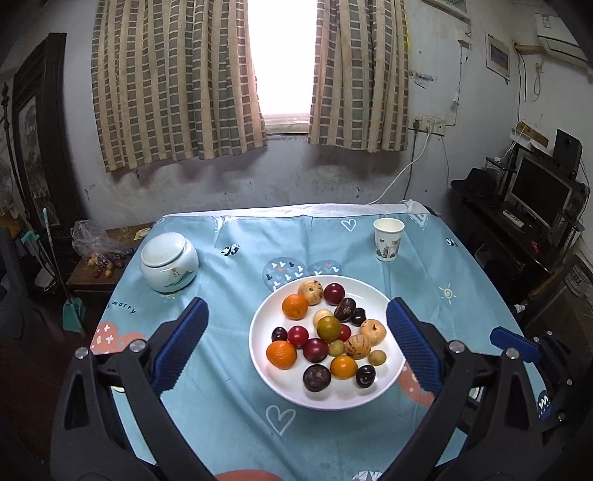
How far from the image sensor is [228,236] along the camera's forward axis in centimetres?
56.8

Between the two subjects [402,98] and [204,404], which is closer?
[204,404]

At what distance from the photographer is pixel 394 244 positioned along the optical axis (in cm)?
46.9

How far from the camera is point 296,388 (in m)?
0.27

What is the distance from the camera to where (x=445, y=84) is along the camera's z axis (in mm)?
804

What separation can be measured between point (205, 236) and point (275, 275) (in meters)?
0.24

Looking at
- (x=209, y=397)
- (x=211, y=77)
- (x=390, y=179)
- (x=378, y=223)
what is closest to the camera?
(x=209, y=397)

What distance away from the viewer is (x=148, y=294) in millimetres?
407

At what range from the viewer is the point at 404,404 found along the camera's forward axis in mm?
240

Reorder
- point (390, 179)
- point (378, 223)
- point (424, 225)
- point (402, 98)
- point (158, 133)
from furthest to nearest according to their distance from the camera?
point (390, 179) > point (158, 133) > point (402, 98) > point (424, 225) > point (378, 223)

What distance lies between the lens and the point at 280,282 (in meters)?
0.46

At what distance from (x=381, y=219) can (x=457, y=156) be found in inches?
39.81

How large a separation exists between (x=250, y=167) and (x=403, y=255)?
0.81 meters

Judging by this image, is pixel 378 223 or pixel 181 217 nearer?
pixel 378 223

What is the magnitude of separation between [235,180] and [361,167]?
0.64 meters

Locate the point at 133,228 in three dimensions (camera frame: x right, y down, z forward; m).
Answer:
(-0.937, -0.033, 1.072)

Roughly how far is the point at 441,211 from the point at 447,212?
53mm

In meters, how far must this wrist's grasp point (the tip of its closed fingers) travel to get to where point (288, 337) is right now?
0.21

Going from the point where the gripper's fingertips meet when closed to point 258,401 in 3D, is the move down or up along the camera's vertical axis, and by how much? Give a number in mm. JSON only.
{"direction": "down", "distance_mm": 207}

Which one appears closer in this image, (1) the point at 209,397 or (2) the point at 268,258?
(1) the point at 209,397

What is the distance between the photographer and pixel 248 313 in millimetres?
392

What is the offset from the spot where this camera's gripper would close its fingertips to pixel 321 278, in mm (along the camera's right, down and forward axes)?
(47, 48, 295)

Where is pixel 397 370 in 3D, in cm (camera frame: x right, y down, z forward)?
(14.8, 19.9, 26.6)

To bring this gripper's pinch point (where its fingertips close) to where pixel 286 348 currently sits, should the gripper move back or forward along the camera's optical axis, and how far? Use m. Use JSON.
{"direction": "forward", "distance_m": 0.163}

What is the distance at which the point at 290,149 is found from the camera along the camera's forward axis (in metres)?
1.01

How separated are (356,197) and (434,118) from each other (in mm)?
637

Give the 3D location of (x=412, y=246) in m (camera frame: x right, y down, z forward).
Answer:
(0.294, 0.030, 0.526)
